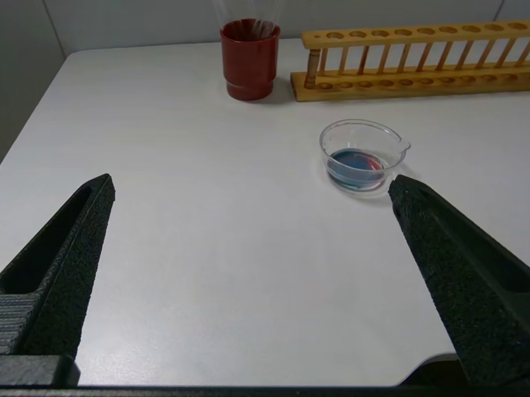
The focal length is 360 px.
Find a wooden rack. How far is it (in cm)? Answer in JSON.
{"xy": [520, 75], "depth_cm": 49.5}
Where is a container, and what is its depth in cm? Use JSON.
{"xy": [362, 146], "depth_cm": 42.6}
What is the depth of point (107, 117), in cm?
50.4
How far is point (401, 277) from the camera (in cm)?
30.8
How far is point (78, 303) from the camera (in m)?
0.09
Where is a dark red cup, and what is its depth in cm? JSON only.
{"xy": [250, 55], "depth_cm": 46.7}
